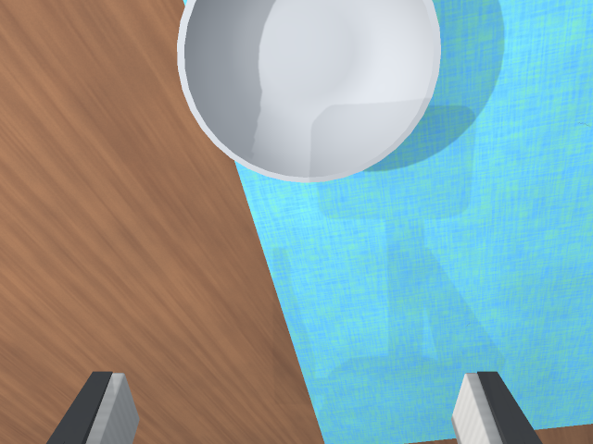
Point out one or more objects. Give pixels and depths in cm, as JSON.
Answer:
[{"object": "bowl", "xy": [309, 80], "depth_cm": 23.6}]

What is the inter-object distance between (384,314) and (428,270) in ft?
0.154

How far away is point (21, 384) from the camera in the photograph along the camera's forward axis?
385 millimetres

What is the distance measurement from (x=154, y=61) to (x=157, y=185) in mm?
71

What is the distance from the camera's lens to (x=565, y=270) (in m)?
0.312

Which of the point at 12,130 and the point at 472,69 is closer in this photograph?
the point at 472,69

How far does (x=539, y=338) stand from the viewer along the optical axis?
350mm

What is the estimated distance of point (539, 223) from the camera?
0.952 ft

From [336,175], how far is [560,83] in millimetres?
120

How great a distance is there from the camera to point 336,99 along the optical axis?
24.1 cm

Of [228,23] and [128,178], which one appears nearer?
[228,23]

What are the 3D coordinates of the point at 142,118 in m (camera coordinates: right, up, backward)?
(-0.080, 0.054, -0.253)

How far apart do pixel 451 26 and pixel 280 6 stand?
0.079m

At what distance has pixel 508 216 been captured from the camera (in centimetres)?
28.7

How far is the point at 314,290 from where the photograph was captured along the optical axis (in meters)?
0.323

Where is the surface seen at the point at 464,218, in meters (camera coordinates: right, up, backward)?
(0.100, 0.002, -0.288)

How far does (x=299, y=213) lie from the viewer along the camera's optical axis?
28.6 centimetres
